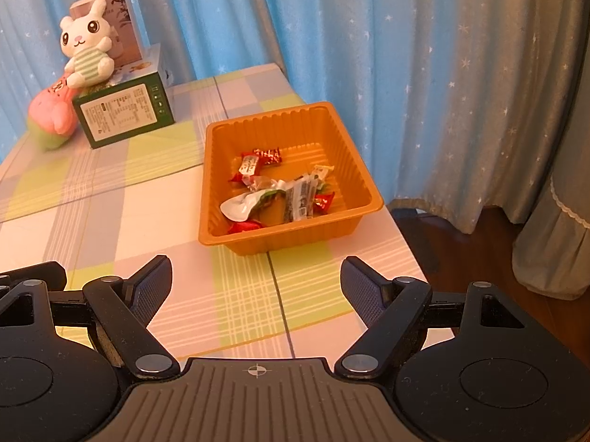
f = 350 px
Query: Would turning the camera left swing it toward or away from the plush rabbit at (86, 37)?
Result: toward
Query: If this image were displayed normally, would the plush rabbit show up on the left or right half?
Result: left
Query: Suppose the planner mirrors the frame horizontally. Which side, right or left, holds the green box at (128, 106)?
Result: right
